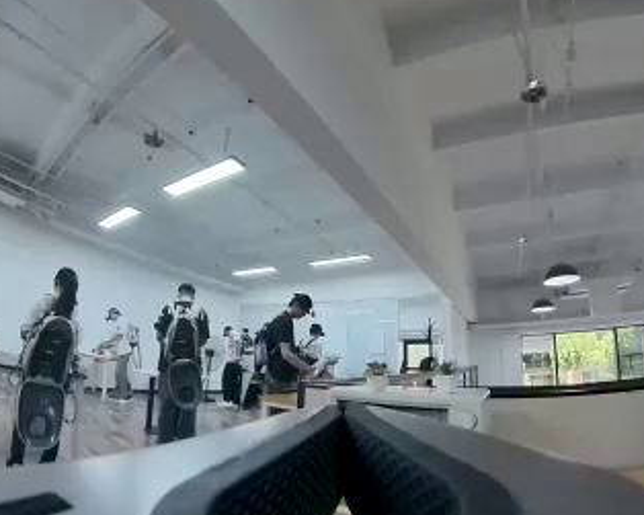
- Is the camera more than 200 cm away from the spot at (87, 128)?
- Yes.
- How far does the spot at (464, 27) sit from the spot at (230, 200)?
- 391 cm.
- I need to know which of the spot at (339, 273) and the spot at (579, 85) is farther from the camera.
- The spot at (339, 273).
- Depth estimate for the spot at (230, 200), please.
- 478 cm.
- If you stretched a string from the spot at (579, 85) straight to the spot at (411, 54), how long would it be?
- 183 cm.
